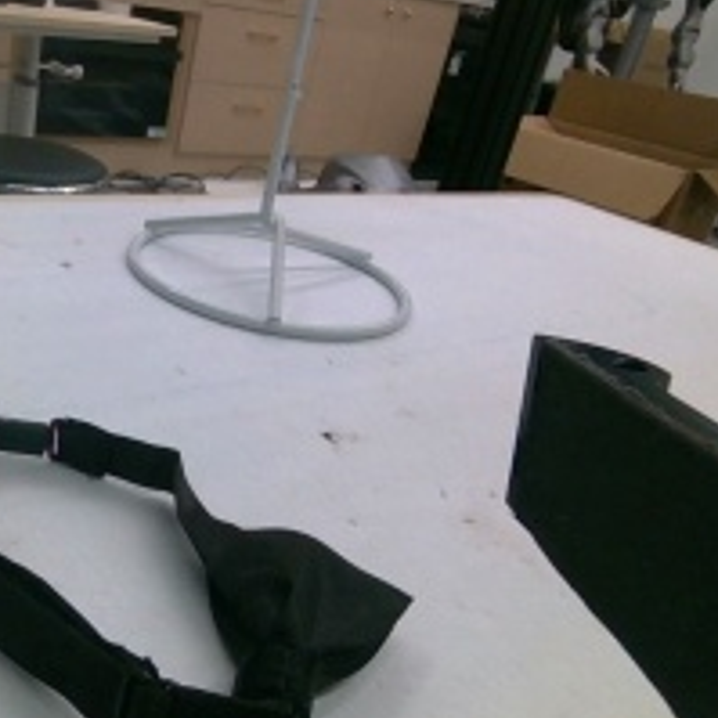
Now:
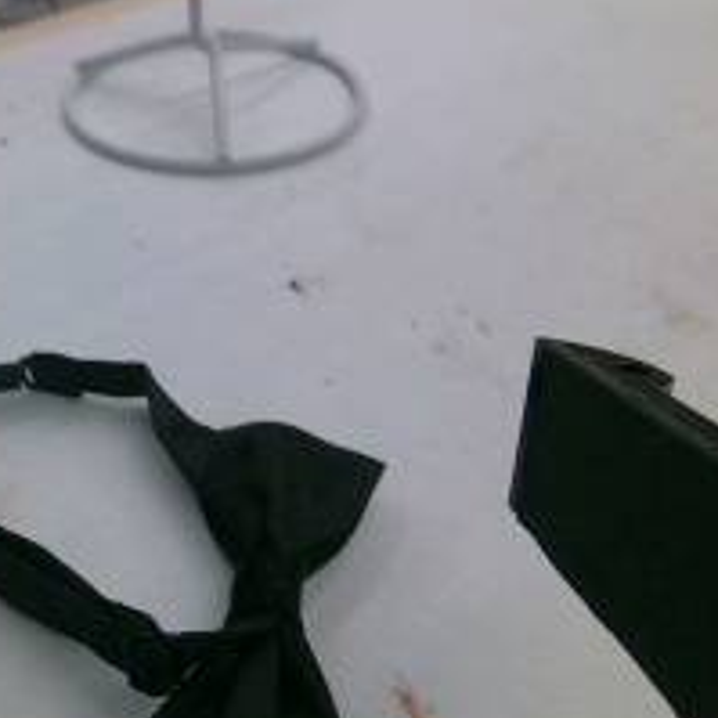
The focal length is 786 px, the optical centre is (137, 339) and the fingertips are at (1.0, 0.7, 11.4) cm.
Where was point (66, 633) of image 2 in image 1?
[50, 683]
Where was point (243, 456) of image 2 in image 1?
[266, 553]
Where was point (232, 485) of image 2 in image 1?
[254, 575]
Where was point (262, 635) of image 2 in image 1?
out of view
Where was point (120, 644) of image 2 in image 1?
[113, 690]
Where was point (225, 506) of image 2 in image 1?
[243, 594]
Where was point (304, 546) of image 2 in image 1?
[322, 649]
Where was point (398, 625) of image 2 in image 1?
out of view
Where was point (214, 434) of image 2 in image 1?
[237, 531]
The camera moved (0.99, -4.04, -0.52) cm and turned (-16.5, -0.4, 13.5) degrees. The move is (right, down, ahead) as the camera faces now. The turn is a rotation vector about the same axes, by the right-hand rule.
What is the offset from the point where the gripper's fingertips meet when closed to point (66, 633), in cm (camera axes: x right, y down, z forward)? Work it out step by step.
In image 1: (50, 683)
Lens distortion: small
With the camera's turn undone = (50, 683) rotated by (16.5, 0.4, -13.5) degrees = (113, 448)
Parallax in y = 448 - 633 = -185 px
Pixels from centre = 448 - 339 = 109 px
Depth = (focal length * move down - pixels from centre * move ahead) / parallax = (786 * (-4.04) - 109 * (-0.52)) / (-185) = (-3175.44 - (-56.68)) / (-185) = -3118.76 / (-185) = 16.9 cm
Right of the camera = (x - centre x) * depth / focal length = (66 - 137) * 16.9 / 786 = -1.5 cm
Down from the camera = (y - centre y) * depth / focal length = (633 - 339) * 16.9 / 786 = 6.3 cm
From the fingertips = (right, down, depth) - fingertips = (-1.5, 6.3, 16.9) - (1.0, 0.7, 11.4) = (-2.5, 5.6, 5.5) cm
Would the fingertips close on that exact spot? no
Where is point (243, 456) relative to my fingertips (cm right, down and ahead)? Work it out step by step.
In image 1: (266, 553)
Lens distortion: small
With the camera's turn undone = (266, 553) rotated by (16.5, 0.4, -13.5) degrees = (287, 288)
Parallax in y = 288 - 456 = -168 px
Pixels from centre = 288 - 339 = -51 px
Depth = (focal length * move down - pixels from centre * move ahead) / parallax = (786 * (-4.04) - (-51) * (-0.52)) / (-168) = (-3175.44 - 26.52) / (-168) = -3201.96 / (-168) = 19.1 cm
Right of the camera = (x - centre x) * depth / focal length = (243 - 137) * 19.1 / 786 = 2.6 cm
Down from the camera = (y - centre y) * depth / focal length = (456 - 339) * 19.1 / 786 = 2.8 cm
From the fingertips = (right, down, depth) - fingertips = (2.6, 2.8, 19.1) - (1.0, 0.7, 11.4) = (1.6, 2.1, 7.7) cm
Would the fingertips close on that exact spot? no
